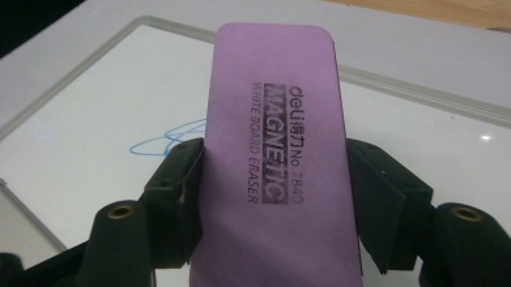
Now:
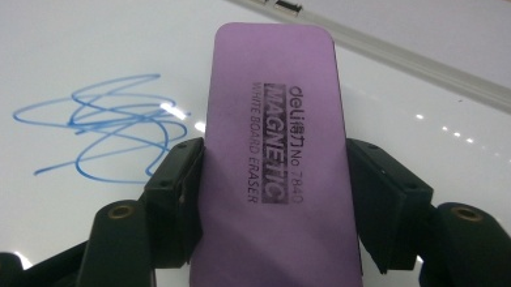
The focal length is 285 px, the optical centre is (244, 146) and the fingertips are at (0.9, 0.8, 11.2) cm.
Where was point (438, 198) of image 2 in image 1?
[439, 200]
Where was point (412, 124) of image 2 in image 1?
[412, 139]
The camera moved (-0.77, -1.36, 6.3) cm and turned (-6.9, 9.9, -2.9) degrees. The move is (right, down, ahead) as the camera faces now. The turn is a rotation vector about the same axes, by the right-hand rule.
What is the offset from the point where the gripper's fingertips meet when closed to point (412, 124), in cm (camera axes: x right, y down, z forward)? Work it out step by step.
Same point in image 1: (412, 139)
Lens distortion: small
Without the rotation = (412, 139) rotated by (6.9, -9.9, 2.9) degrees = (353, 113)
Disparity in x = 353 - 412 = -59 px
Pixels from centre = 353 - 244 = 109 px
Depth = (focal length · move right - pixels from centre · move ahead) / disparity = (285 · (-0.77) - 109 · 6.3) / (-59) = (-219.45 - 686.7) / (-59) = -906.15 / (-59) = 15.4 cm
Right of the camera = (x - centre x) · depth / focal length = (412 - 244) · 15.4 / 285 = 9.1 cm
Down from the camera = (y - centre y) · depth / focal length = (124 - 146) · 15.4 / 285 = -1.2 cm
From the fingertips = (right, down, depth) - fingertips = (9.1, -1.2, 15.4) - (0.9, 0.8, 11.2) = (8.2, -2.0, 4.2) cm
Between the fingers? no
